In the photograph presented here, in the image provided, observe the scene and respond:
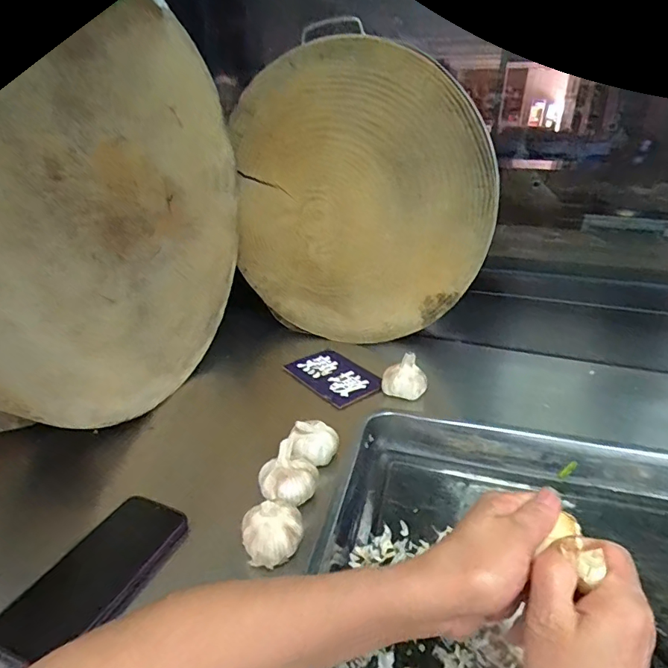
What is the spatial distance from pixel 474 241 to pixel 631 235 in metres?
1.837

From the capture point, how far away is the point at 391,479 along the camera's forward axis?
0.500 metres

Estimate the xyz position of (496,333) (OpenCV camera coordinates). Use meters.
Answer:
(0.539, -0.001, 1.525)

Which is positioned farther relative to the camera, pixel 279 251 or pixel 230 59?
pixel 230 59

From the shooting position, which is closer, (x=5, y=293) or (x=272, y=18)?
(x=5, y=293)

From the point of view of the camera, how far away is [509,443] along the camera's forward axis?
0.514 metres

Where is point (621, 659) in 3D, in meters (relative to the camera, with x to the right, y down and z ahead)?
(0.141, 0.159, 0.225)

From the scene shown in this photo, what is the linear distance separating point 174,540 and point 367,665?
20.5 cm

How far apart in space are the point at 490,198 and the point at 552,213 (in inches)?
46.60

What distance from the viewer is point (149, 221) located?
1.767ft

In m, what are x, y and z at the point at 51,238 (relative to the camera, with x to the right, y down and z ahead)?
(-0.240, -0.081, 0.390)

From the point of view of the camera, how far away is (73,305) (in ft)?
1.509

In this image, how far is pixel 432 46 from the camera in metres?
2.037

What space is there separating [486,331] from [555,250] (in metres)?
0.327

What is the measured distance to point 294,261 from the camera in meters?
0.757

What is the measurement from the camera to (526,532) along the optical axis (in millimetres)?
275

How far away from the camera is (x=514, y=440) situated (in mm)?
514

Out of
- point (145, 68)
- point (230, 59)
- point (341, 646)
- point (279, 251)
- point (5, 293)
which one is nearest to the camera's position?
point (341, 646)

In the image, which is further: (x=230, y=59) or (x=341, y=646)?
(x=230, y=59)

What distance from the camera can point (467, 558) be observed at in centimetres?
26.6

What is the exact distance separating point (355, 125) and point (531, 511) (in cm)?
51.2

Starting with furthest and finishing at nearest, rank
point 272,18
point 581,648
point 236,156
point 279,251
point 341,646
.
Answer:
point 272,18 → point 279,251 → point 236,156 → point 341,646 → point 581,648

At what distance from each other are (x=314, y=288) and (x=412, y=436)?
0.324m
